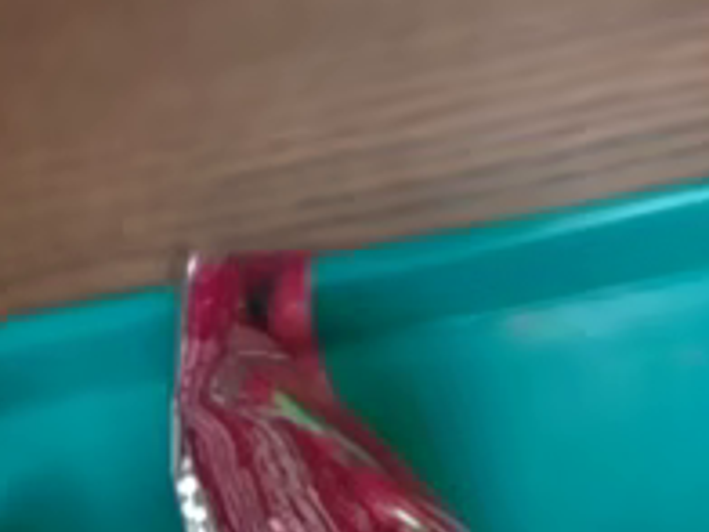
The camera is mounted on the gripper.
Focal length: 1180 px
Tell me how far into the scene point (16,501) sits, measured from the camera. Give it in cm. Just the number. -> 23.2
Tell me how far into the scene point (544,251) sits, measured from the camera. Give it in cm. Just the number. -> 22.0
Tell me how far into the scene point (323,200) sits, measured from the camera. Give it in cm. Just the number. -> 23.4
